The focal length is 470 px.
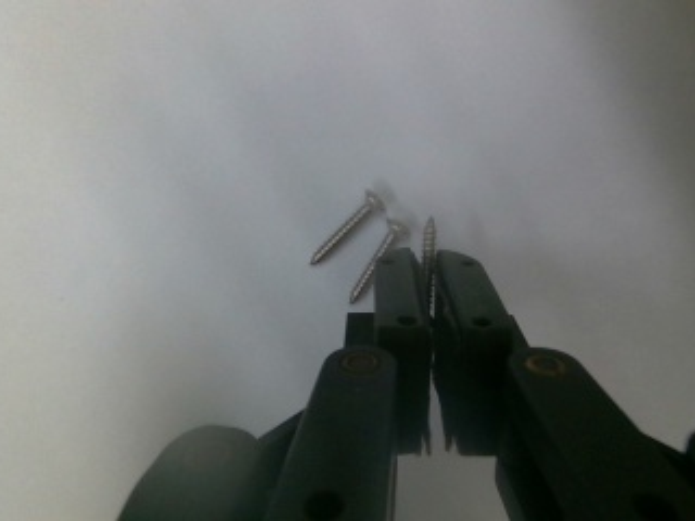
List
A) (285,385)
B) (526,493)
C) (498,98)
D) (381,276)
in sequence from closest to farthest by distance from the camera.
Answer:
(526,493), (381,276), (498,98), (285,385)

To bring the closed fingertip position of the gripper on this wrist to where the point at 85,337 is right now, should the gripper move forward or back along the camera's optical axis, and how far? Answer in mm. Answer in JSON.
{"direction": "forward", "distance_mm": 28}

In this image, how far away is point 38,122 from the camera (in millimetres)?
131

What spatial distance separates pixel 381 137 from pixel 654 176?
6.6cm

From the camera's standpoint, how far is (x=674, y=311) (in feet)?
0.363

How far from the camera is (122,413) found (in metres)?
0.142

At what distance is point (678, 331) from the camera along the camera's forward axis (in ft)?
0.365

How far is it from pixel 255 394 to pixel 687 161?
125 mm

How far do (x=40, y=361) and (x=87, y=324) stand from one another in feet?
0.065

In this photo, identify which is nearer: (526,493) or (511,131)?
(526,493)

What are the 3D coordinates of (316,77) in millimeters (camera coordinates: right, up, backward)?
(-8, 45, -117)

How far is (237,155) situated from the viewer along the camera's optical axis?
124mm

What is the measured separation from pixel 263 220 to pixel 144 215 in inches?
1.30

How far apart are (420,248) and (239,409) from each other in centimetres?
6.9

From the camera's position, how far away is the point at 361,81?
115 millimetres

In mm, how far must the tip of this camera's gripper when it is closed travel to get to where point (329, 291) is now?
26

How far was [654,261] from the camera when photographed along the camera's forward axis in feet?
0.360

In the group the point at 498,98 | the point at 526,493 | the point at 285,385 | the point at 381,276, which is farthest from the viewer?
the point at 285,385

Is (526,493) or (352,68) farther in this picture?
(352,68)

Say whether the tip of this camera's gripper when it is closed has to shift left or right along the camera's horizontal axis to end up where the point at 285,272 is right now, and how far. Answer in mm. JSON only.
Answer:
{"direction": "left", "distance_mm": 33}

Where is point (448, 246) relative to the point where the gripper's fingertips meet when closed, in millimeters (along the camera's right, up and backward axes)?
(9, 10, -7)

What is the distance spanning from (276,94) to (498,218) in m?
0.063

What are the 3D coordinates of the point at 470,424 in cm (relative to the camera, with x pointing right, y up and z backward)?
(2.0, -2.6, -7.4)

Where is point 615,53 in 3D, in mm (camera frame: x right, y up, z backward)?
(62, 48, -104)

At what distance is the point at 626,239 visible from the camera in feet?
0.362

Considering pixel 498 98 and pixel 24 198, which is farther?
pixel 24 198

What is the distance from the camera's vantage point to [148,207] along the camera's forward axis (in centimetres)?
13.0
